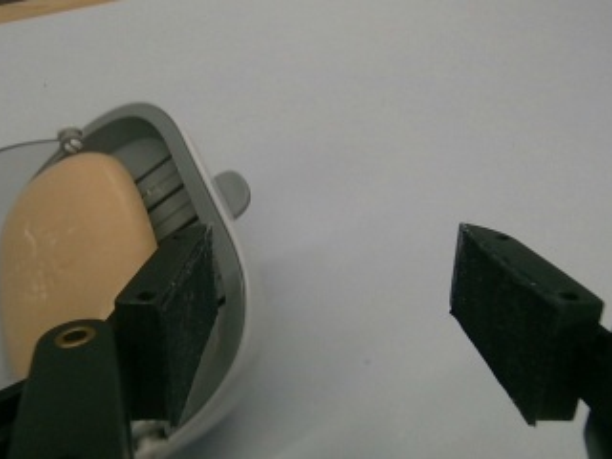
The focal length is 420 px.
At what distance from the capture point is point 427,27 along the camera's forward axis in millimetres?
316

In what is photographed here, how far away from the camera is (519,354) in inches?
3.02

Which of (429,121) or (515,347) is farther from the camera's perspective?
(429,121)

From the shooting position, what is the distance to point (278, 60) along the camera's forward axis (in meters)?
0.283

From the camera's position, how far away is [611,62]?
30.1 centimetres

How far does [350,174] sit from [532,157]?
4.18 inches

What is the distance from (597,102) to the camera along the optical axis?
273mm

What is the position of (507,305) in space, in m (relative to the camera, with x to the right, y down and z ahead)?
(0.038, 0.014, 0.080)

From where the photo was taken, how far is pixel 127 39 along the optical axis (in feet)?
0.950

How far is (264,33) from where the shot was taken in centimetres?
30.2

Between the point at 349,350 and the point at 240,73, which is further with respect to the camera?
the point at 240,73

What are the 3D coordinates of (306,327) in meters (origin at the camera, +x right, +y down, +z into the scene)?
(0.000, 0.041, 0.172)

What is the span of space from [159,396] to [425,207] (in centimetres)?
17.3

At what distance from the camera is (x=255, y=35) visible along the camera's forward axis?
0.300 meters

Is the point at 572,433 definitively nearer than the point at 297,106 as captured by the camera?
Yes

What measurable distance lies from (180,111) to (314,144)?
0.277ft

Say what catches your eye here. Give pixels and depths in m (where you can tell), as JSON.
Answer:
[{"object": "soap", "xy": [65, 259]}, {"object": "dish", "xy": [203, 188], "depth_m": 0.145}]

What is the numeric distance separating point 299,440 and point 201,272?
0.092 meters
